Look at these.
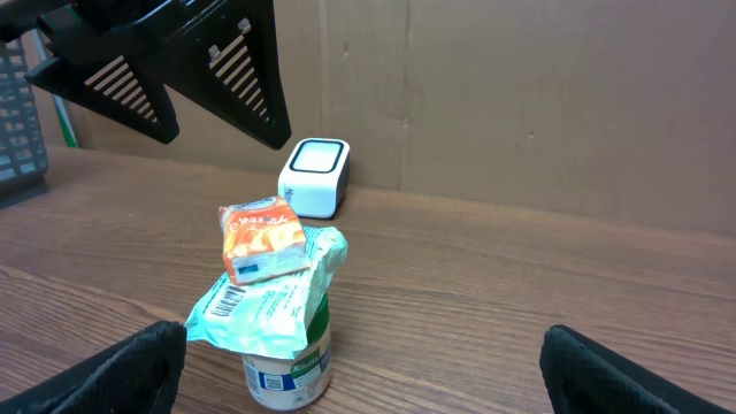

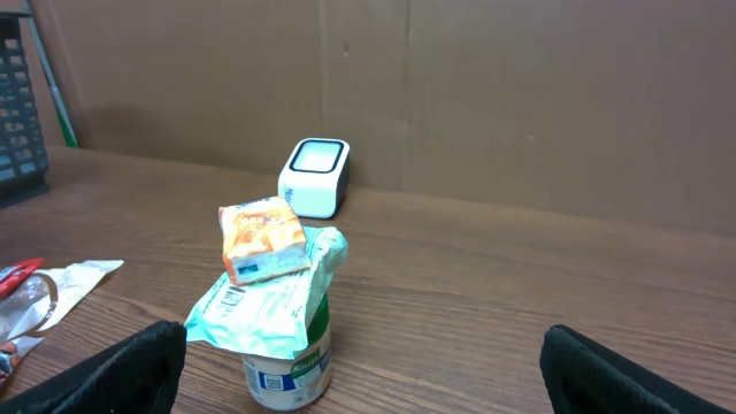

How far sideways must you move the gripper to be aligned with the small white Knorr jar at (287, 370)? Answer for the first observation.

5.3 centimeters to the left.

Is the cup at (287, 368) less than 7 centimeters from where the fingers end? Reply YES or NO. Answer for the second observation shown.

NO.

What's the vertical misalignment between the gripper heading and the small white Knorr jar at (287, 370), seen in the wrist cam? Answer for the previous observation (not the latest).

13.5 centimeters down.

